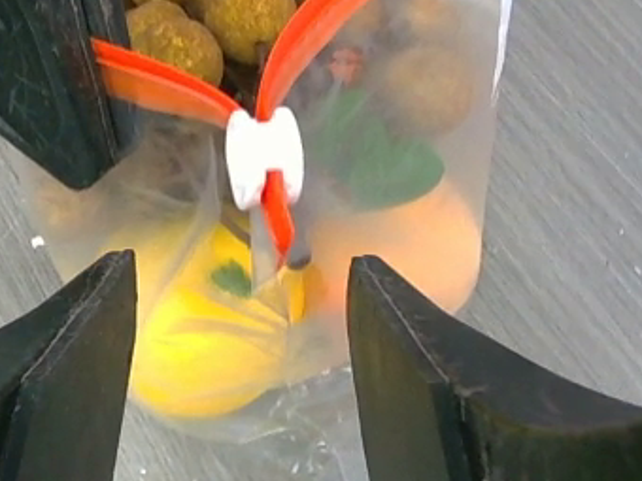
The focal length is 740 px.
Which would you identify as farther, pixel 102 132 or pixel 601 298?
pixel 601 298

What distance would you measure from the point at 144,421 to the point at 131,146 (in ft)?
0.764

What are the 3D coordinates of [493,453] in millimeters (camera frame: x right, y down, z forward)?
(14, 17, 64)

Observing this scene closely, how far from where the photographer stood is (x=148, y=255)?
19.9 centimetres

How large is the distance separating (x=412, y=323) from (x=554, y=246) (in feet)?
1.031

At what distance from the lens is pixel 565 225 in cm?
40.6

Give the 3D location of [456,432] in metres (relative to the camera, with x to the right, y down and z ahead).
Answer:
(0.013, 0.018, 0.075)

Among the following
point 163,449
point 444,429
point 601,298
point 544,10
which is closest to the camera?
point 444,429

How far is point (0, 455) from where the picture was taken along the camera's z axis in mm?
69

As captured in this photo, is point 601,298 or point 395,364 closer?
point 395,364

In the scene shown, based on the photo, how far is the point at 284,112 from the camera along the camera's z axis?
12.0 cm

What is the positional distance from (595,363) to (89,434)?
1.069ft

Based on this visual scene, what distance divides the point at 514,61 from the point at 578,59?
0.039 meters

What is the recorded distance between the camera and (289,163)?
11.6cm

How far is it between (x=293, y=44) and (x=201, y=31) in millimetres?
84

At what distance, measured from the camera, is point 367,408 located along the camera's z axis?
0.424 feet

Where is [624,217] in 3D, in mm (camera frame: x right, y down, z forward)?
(161, -13, 411)

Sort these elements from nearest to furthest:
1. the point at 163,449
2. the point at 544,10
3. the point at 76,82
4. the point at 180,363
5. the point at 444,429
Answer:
the point at 444,429
the point at 76,82
the point at 180,363
the point at 163,449
the point at 544,10

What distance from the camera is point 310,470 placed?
350 mm

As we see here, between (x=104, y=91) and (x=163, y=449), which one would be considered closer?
(x=104, y=91)

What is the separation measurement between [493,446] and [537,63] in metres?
0.408

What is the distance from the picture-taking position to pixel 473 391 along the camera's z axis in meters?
0.082

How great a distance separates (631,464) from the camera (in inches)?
1.89
